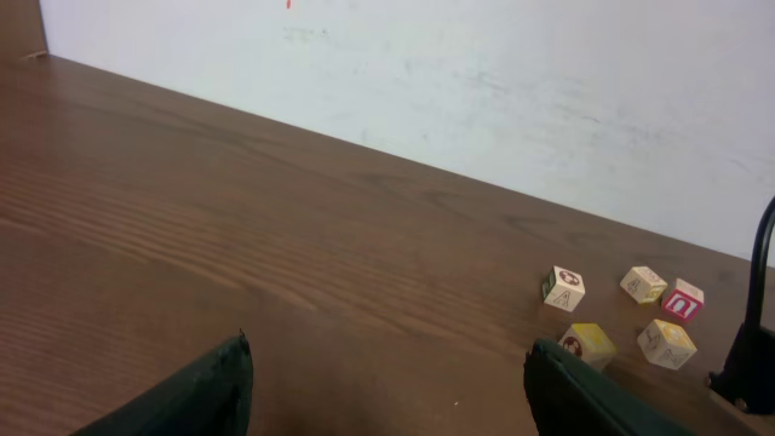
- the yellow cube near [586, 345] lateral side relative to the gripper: right
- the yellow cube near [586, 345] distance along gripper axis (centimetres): 17.3
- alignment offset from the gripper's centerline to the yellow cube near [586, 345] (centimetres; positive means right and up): 16.3, -16.4
